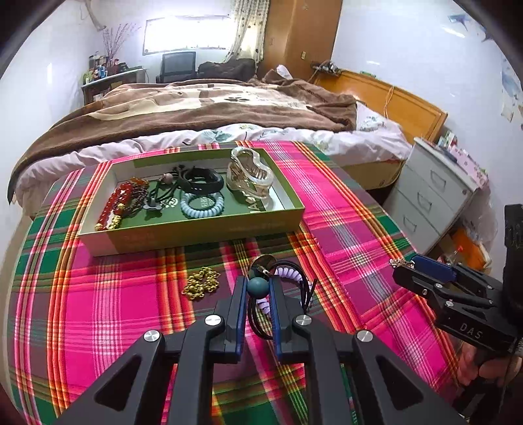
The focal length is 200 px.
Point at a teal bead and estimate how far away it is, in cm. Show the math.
Position in the image: (257, 285)
Edge pixels: (246, 288), (269, 288)
Size in pixels = 269 - 246 = 23 px
Real size ≈ 1.2 cm
Depth = focal length × real size / size in pixels = 200 × 1.2 / 23 = 10.4 cm
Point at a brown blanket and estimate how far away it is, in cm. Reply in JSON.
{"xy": [133, 110], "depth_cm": 61.9}
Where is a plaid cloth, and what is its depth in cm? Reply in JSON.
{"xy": [111, 306], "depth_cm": 13.6}
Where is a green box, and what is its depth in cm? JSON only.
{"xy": [284, 213], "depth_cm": 20.3}
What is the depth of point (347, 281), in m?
0.193
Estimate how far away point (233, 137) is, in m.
0.536
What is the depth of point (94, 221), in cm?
17.4
